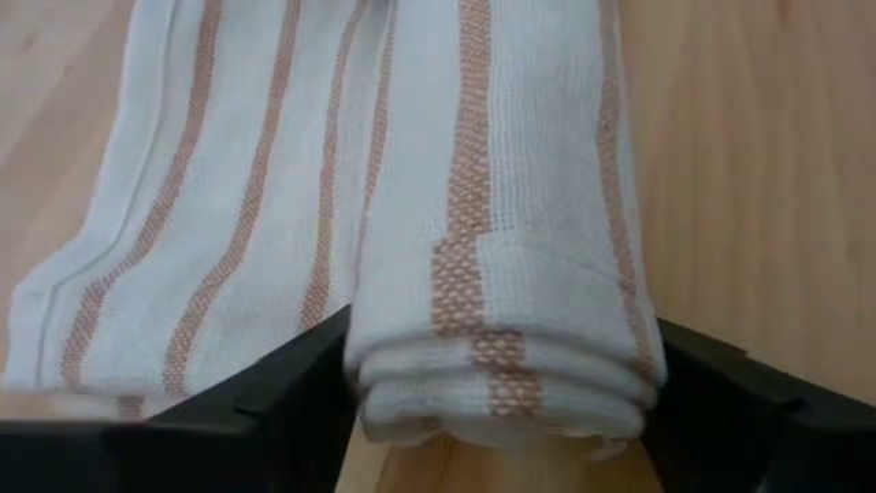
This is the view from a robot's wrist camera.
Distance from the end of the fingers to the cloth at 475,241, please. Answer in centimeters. 4.2
